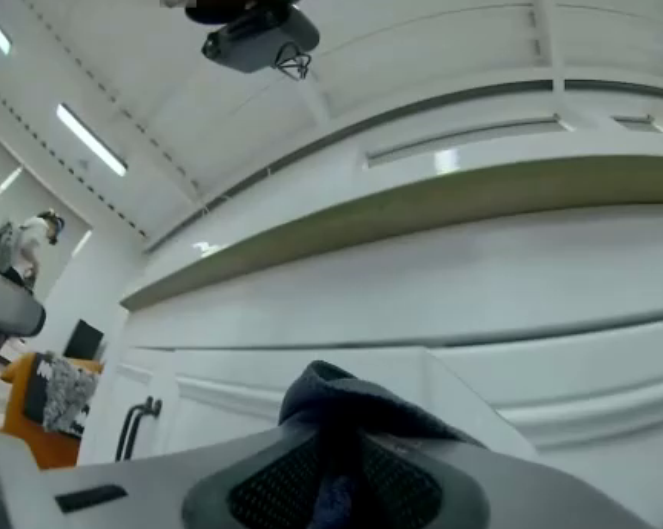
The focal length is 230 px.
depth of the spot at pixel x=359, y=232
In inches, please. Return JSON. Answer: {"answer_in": 7.7}
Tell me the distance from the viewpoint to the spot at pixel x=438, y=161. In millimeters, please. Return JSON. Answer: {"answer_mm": 162}
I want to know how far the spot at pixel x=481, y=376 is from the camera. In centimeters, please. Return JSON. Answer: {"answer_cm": 9.2}
